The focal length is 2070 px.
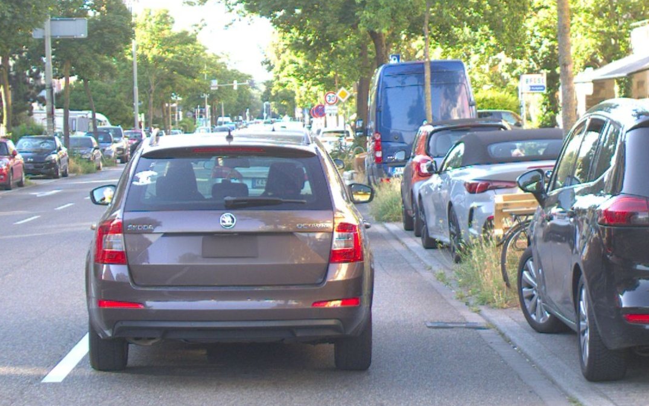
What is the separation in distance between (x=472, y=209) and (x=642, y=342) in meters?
10.9

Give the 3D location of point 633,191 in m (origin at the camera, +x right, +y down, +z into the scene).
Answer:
(1.70, -0.06, 11.38)

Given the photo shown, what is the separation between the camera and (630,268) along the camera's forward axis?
1126 centimetres

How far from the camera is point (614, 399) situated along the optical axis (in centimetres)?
1142

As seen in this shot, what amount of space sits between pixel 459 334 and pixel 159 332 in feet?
13.4

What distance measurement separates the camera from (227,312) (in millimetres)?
11405

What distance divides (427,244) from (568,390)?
14.4 metres

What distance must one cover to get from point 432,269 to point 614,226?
10.7 meters

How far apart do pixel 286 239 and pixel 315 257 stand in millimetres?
207

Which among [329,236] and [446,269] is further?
[446,269]

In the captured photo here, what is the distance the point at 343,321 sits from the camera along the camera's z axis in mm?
11519

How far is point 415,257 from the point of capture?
79.4 ft

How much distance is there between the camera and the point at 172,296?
37.5ft

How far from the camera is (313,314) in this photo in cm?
1148

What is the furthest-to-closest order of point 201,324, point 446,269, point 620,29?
1. point 620,29
2. point 446,269
3. point 201,324

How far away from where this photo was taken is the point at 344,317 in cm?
1151

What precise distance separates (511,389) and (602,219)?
1.26 meters

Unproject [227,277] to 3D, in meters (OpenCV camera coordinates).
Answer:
(-0.54, 0.41, 11.45)

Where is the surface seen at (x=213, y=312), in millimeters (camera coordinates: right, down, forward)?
(-612, 601, 11397)

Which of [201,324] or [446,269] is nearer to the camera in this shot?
[201,324]

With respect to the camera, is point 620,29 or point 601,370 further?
point 620,29

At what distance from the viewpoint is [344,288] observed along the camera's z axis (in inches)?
452

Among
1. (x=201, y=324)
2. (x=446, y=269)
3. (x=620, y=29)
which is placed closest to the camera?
(x=201, y=324)
